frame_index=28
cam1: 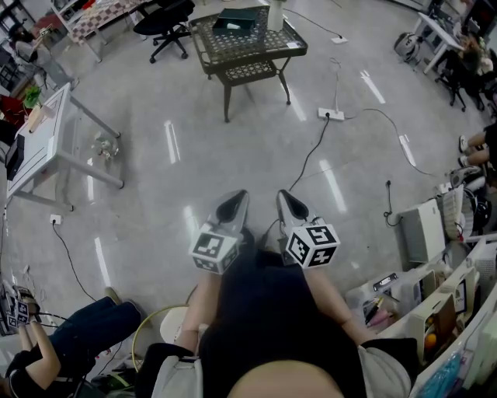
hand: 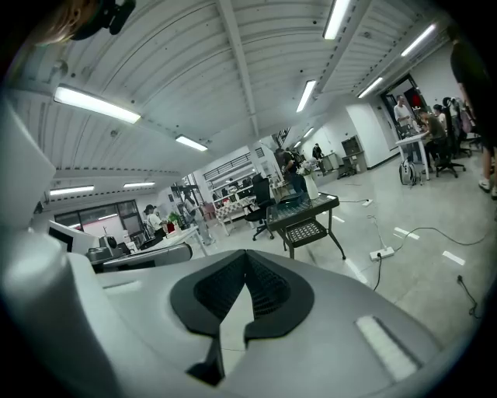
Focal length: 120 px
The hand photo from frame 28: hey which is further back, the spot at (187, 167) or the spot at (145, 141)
The spot at (187, 167)
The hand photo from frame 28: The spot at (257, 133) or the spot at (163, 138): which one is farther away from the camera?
The spot at (257, 133)
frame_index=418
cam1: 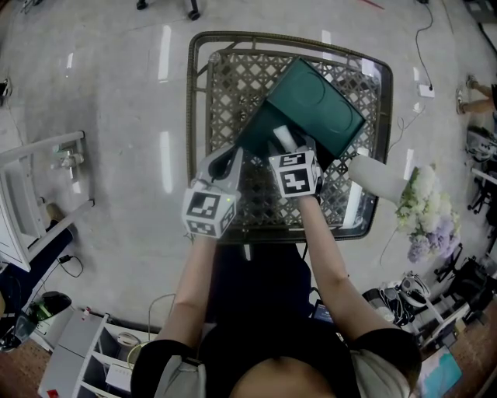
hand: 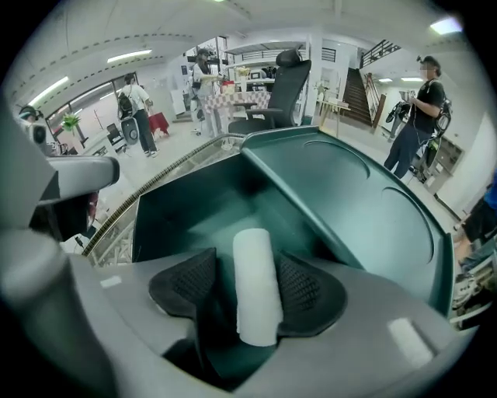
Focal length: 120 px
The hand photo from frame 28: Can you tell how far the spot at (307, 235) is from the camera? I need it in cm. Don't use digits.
One hundred nine centimetres
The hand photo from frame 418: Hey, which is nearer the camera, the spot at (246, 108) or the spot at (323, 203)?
The spot at (323, 203)
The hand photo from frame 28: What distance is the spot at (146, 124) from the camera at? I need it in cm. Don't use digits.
One hundred fifty-nine centimetres
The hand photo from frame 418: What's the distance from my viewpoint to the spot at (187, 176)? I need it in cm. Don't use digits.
Twelve centimetres
